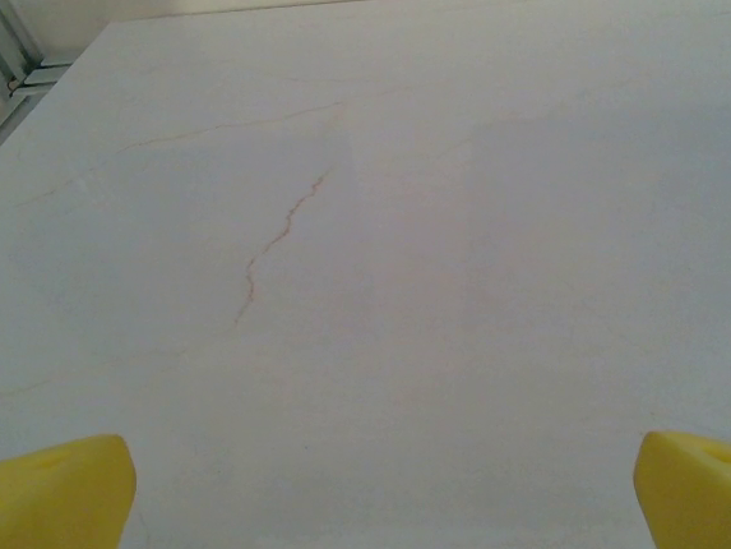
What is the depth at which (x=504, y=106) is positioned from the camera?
279 millimetres

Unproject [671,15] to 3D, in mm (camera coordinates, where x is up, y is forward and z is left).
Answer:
(174, 330, -206)

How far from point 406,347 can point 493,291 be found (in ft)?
0.139

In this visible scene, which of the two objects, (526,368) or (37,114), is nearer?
(526,368)

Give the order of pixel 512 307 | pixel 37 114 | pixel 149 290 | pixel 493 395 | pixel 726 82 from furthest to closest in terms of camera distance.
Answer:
pixel 37 114 > pixel 726 82 > pixel 149 290 > pixel 512 307 > pixel 493 395

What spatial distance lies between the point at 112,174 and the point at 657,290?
0.890 feet

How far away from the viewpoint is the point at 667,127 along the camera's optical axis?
0.831 ft

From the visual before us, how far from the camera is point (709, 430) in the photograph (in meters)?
0.153

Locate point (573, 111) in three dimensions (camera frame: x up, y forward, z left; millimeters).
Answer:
(89, 270, -113)

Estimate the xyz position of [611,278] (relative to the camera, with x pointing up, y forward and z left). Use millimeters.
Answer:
(-2, 194, -97)

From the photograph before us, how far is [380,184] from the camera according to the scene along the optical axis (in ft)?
0.808

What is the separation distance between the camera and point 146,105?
0.322 metres

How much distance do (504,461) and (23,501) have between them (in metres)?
0.126

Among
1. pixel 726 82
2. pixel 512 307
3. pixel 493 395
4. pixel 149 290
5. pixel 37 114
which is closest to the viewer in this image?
pixel 493 395

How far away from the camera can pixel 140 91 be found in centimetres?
33.4

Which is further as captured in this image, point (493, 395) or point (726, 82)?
point (726, 82)

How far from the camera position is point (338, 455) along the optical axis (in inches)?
6.32

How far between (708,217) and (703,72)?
12.7cm

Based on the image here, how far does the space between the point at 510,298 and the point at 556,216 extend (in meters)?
0.052

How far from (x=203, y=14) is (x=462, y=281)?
345 millimetres

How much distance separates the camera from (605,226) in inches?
8.38

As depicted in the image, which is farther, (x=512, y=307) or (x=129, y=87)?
(x=129, y=87)

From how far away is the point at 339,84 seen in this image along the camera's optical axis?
0.313 m
